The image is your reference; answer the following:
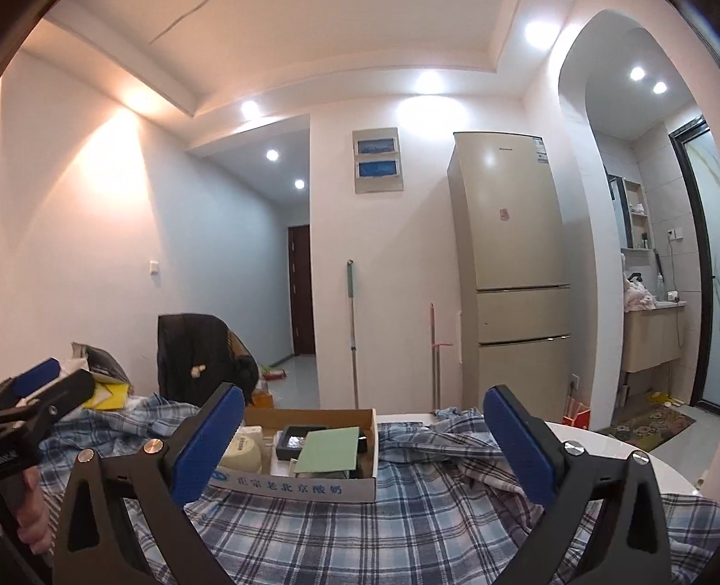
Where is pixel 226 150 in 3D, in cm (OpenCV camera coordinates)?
(-133.5, -142.8, 237.3)

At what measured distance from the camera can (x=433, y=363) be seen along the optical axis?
1.503 metres

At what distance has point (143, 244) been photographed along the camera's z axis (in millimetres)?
1683

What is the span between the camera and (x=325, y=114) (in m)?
1.874

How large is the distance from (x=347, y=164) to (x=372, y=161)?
0.175m

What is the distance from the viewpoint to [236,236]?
3.119 meters

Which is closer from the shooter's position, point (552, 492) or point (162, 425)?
point (552, 492)

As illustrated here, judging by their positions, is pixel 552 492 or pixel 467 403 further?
pixel 467 403

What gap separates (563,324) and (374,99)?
1.975 meters

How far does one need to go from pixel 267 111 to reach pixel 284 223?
2.809 m

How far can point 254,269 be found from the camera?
3.530 metres

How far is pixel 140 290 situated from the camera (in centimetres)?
164.9

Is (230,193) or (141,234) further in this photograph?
(230,193)

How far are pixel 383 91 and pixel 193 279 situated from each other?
2269 millimetres

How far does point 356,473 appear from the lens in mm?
287

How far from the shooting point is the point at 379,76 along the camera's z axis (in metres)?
1.584

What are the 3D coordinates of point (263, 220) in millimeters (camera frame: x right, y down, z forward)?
(-1383, -1044, 3851)

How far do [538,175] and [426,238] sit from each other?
80.6 cm

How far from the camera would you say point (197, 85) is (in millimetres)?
1513

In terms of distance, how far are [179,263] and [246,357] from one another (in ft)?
4.176

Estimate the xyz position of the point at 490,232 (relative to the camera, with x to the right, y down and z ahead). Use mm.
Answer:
(607, -285, 1216)

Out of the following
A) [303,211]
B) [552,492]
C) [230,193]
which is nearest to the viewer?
[552,492]

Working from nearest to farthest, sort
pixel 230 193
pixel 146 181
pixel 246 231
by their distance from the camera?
pixel 146 181
pixel 230 193
pixel 246 231
